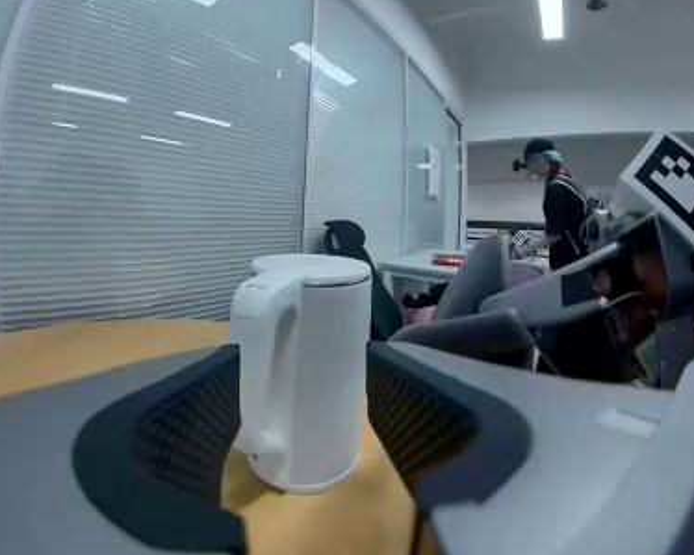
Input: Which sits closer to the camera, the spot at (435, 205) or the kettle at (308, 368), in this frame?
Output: The kettle at (308, 368) is closest.
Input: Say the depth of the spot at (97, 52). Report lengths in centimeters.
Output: Roughly 41.0 cm from the viewpoint.
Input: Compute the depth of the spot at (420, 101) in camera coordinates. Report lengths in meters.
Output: It's 2.201 m away.
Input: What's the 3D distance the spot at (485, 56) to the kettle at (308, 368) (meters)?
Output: About 5.015 m.
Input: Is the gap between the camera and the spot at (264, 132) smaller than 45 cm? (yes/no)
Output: No.
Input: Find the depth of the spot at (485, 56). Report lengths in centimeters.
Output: It's about 325.4 cm away.
